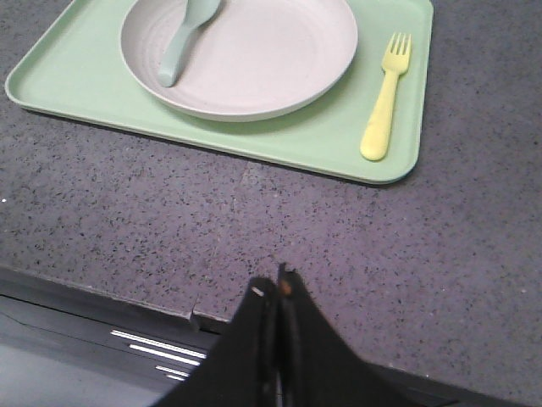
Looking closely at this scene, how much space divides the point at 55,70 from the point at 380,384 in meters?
0.434

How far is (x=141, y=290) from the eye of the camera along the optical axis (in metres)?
0.293

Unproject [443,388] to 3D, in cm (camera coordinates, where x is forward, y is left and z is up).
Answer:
(26.7, -11.1, -12.4)

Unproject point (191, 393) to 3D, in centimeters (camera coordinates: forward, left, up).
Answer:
(6.4, 1.2, -3.0)

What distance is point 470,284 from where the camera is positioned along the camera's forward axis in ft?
0.968

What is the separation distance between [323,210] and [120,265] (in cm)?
15.7

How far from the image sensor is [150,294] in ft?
0.957

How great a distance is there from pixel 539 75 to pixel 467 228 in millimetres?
199

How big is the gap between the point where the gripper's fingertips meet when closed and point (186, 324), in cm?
19.6

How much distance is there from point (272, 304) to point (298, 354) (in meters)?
0.020

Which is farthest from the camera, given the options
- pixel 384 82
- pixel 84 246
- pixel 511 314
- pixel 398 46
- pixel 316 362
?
pixel 398 46

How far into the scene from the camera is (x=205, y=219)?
32.4cm

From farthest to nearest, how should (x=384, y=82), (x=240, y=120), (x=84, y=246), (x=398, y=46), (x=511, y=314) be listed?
1. (x=398, y=46)
2. (x=384, y=82)
3. (x=240, y=120)
4. (x=84, y=246)
5. (x=511, y=314)

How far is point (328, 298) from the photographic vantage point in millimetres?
290

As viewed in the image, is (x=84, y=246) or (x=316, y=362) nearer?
(x=316, y=362)

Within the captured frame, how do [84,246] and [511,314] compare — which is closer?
[511,314]

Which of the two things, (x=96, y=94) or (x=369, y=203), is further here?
(x=96, y=94)

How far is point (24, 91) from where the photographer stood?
0.388 metres

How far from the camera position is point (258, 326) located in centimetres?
8.6

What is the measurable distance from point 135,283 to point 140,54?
0.228 m

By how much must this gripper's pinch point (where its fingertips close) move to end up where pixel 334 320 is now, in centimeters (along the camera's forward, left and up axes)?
(16.6, -4.1, -5.3)

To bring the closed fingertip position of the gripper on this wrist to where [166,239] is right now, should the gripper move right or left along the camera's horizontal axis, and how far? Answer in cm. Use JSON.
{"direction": "left", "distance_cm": 8.0}

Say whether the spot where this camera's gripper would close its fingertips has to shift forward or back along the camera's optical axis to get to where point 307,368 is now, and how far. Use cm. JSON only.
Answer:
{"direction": "back", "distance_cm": 4.6}

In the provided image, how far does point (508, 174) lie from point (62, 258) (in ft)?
1.162

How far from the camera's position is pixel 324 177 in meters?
0.344

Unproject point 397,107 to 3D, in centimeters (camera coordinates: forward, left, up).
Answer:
(38.2, -11.8, 7.9)

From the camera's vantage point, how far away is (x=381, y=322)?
0.281 m
